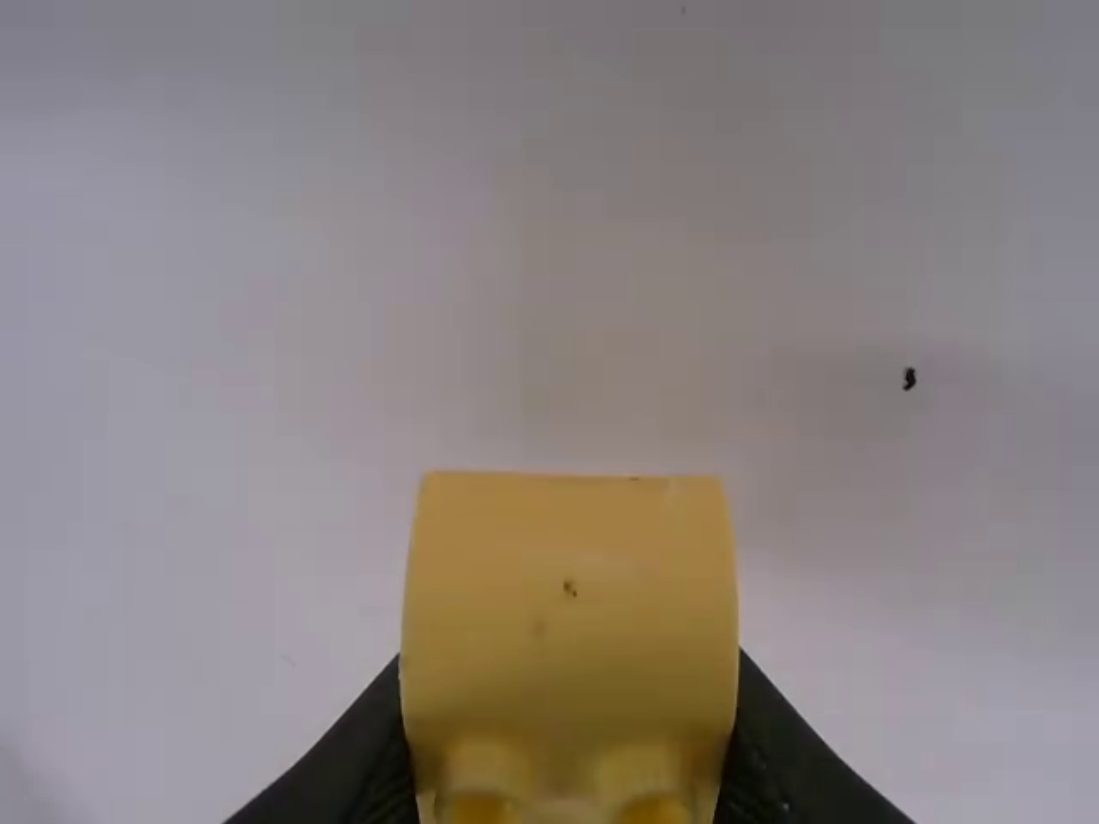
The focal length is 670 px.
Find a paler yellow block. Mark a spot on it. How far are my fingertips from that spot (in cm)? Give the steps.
Where the fingertips would meet: at (567, 661), depth ~ 9.5 cm
Paler yellow block: at (570, 648), depth ~ 6.6 cm
Ahead = object depth - fingertip depth = 6.6 - 9.5 = -2.9 cm
Right of the fingertips ~ 0.0 cm
Down from the fingertips ~ -1.2 cm
Straight-line distance = sqrt(ahead**2 + right**2 + down**2) = sqrt((-2.9)**2 + 0.0**2 + (-1.2)**2) = 3.1 cm
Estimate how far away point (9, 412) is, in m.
0.138
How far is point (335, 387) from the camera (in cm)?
12.4
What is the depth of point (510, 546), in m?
0.067
